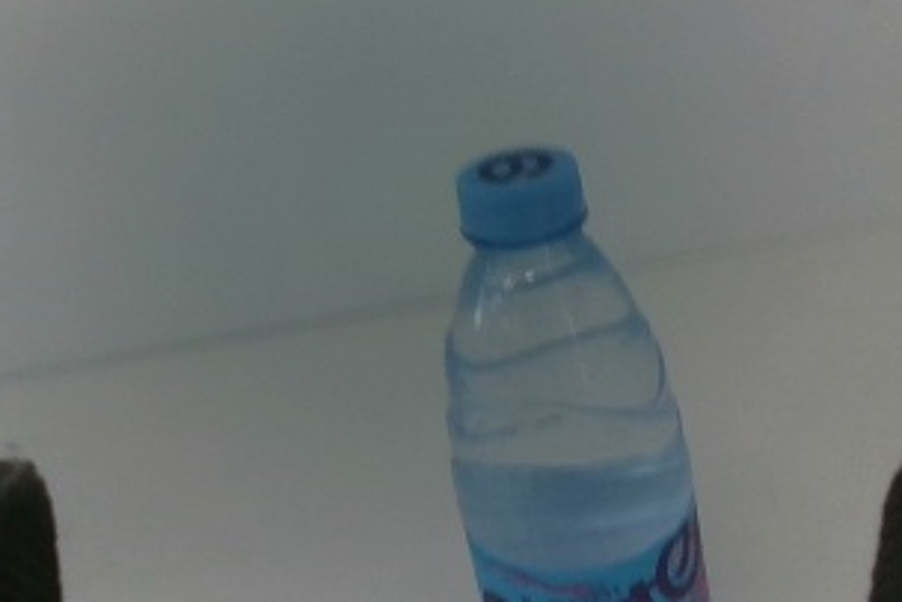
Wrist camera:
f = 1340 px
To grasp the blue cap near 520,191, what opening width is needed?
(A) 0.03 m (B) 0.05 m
A
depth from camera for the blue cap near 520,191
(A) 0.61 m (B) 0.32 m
B
